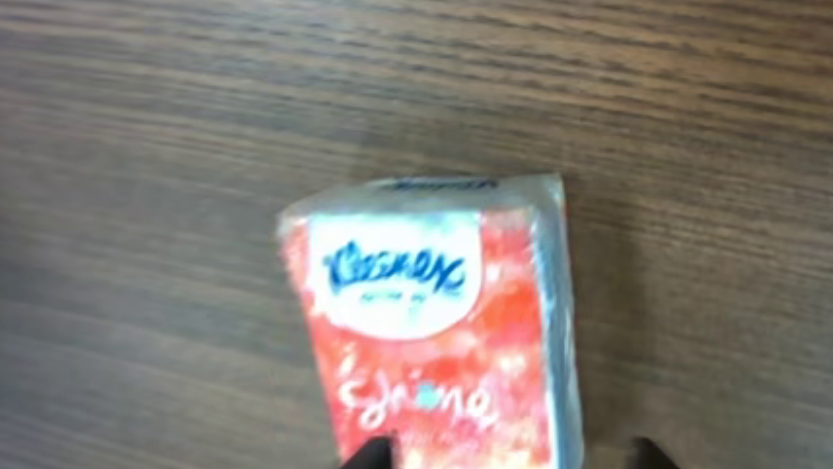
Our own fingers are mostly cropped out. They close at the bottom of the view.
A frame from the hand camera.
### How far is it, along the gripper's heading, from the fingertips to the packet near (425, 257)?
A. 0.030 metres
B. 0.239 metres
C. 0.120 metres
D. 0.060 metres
A. 0.030 metres

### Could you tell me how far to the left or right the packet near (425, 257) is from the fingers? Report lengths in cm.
left 1.6 centimetres

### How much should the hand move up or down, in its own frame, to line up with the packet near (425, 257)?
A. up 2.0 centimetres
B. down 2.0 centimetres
A. up 2.0 centimetres

